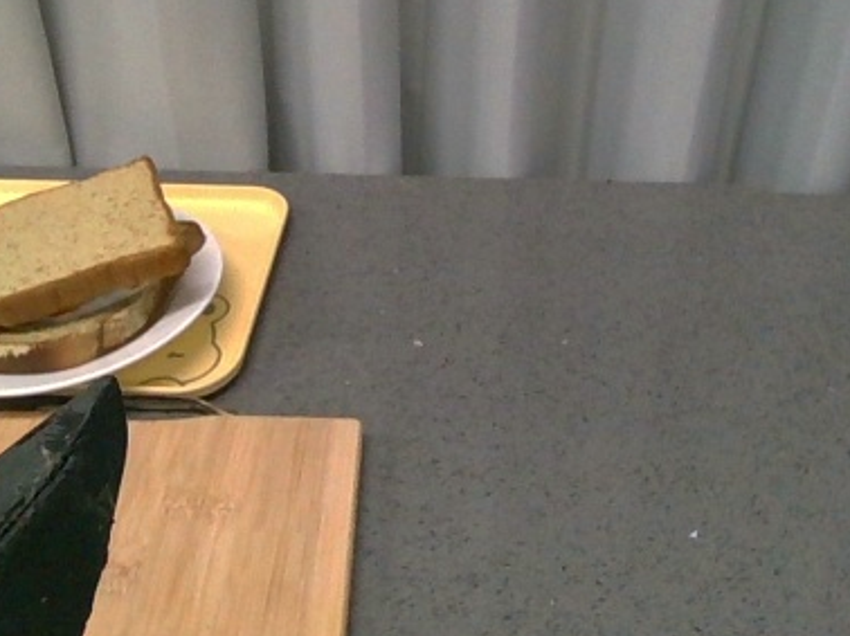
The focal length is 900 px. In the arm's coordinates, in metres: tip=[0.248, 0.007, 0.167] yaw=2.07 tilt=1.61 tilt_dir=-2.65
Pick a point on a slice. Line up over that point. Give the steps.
Slice: pixel (73, 243)
Spot straight below the gripper: below the image
Gap right in the image ≈ -0.199 m
Gap up in the image ≈ 0.357 m
Image right, in the arm's axes = (cos(yaw), sin(yaw)) = (cos(2.07), sin(2.07)) = (-0.479, 0.878)
Image up, in the arm's axes = (-sin(yaw), cos(yaw)) = (-0.878, -0.479)
Move = gap right * image right + gap up * image up = -0.199 * (-0.479, 0.878) + 0.357 * (-0.878, -0.479) = (-0.218, -0.346) m
Target = tip + move = (0.248, 0.007) + (-0.218, -0.346) = (0.030, -0.339) m
Distance to move = sqrt((-0.218)^2 + (-0.346)^2) = 0.409 m
Lined up to begin with (within 0.02 m)? 0.409 >= 0.02, so no
